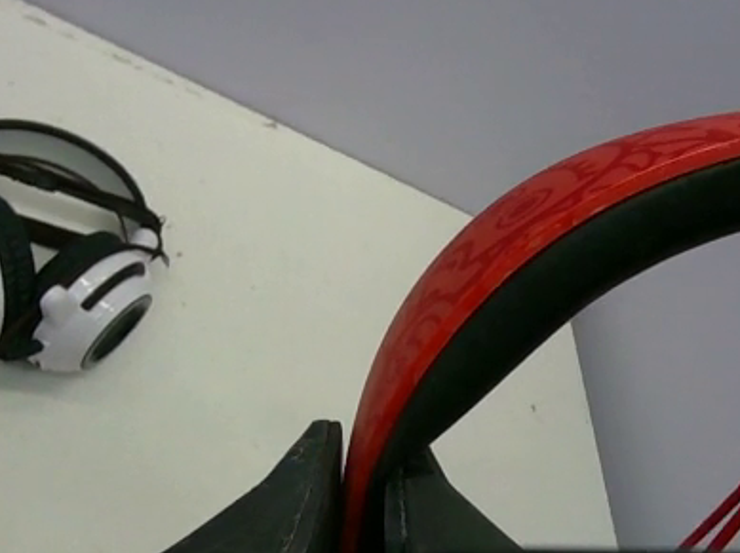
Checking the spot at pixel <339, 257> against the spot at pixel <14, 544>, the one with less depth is the spot at pixel <14, 544>.
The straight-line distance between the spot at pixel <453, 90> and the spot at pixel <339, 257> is 20.8 cm.
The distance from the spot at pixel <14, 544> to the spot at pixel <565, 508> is 54.6 cm.
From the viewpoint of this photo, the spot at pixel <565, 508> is 77.0 cm away.
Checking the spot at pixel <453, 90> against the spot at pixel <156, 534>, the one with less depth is the spot at pixel <156, 534>.
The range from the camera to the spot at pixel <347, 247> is 76.6 cm.
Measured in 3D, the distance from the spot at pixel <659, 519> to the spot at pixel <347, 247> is 46.8 cm.
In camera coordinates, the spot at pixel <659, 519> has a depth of 81.2 cm.
